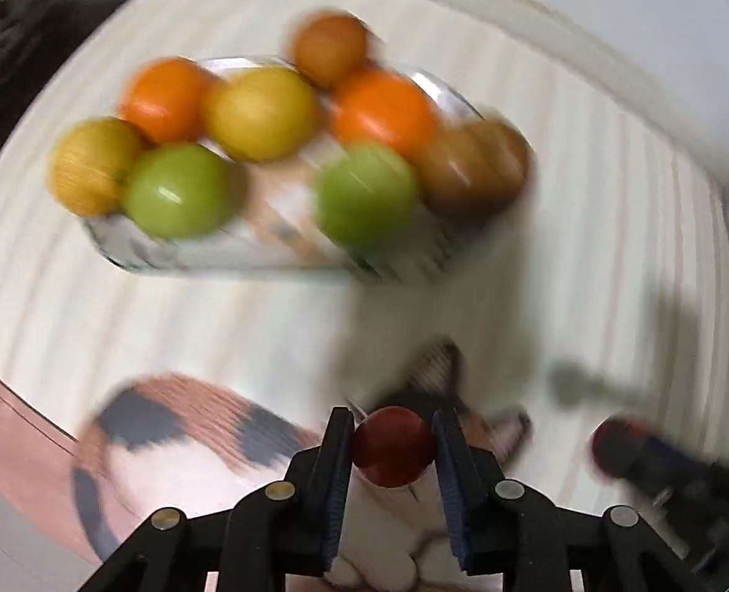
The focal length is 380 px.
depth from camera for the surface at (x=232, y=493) 7.5 in
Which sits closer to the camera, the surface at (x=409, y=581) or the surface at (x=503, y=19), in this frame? the surface at (x=409, y=581)
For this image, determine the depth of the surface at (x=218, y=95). 7.2 in
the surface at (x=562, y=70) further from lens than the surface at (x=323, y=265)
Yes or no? yes
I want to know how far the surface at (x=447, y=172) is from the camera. 7.0 in
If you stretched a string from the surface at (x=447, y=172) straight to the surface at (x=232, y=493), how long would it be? 8.3 in
